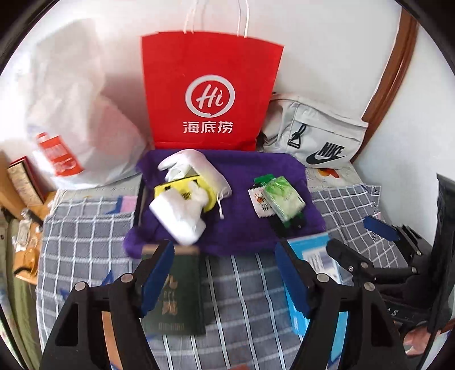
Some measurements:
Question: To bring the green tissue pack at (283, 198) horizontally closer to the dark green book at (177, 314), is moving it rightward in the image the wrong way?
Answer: yes

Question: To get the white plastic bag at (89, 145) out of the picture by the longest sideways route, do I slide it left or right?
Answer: right

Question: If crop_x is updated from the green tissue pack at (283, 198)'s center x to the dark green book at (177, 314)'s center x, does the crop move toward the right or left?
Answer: left

